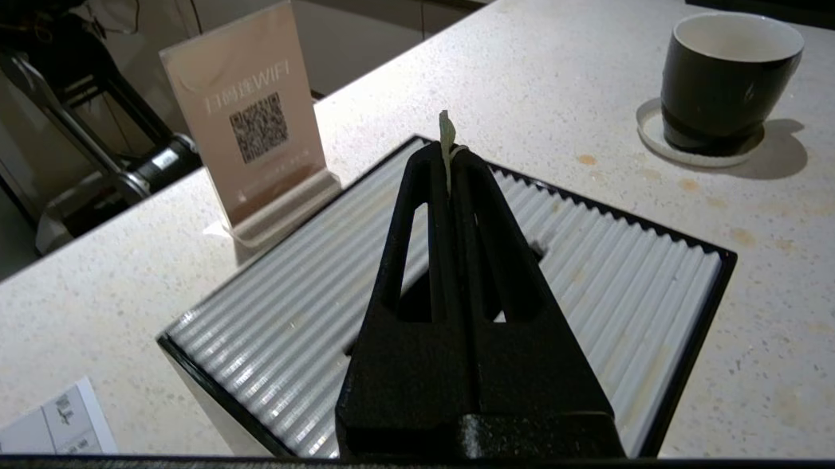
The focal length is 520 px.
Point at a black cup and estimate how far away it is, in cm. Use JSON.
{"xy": [731, 97], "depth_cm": 38.7}
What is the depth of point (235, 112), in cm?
36.9
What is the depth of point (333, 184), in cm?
45.3
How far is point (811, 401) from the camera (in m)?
0.277
